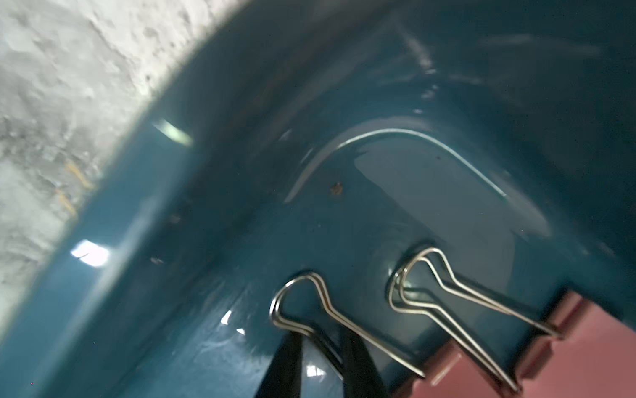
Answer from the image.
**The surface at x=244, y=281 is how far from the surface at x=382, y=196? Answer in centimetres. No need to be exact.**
5

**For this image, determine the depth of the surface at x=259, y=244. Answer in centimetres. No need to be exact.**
9

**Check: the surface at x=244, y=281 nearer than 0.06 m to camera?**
no

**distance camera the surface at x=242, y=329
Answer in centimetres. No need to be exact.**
9

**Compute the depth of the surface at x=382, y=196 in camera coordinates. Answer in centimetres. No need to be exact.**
9

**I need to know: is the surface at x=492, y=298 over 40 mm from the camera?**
yes

